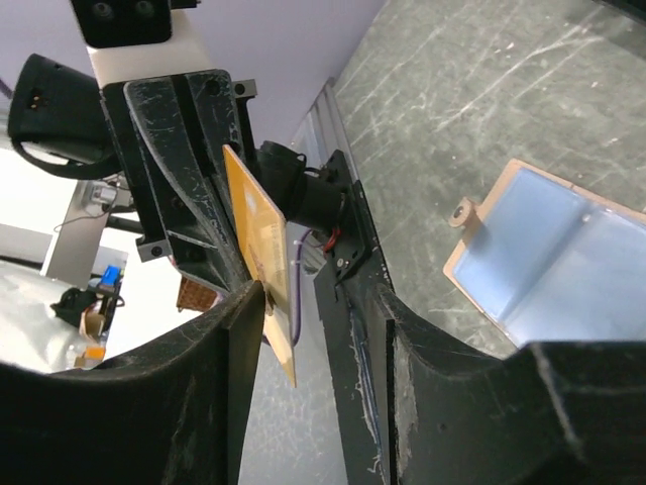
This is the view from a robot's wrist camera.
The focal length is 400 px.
In the depth comparison of the surface at (x=318, y=200) and the surface at (x=312, y=164), the closer one is the surface at (x=318, y=200).
The surface at (x=48, y=201) and the surface at (x=438, y=279) sit about 309.6 cm from each other.
Between the surface at (x=438, y=279) and the surface at (x=334, y=190), the nearer to the camera turns out to be the surface at (x=438, y=279).
Measured from the camera, the surface at (x=48, y=201) sits behind the surface at (x=150, y=122) by 248.9 cm.
The surface at (x=496, y=133) lies at roughly 32.3 cm from the camera.
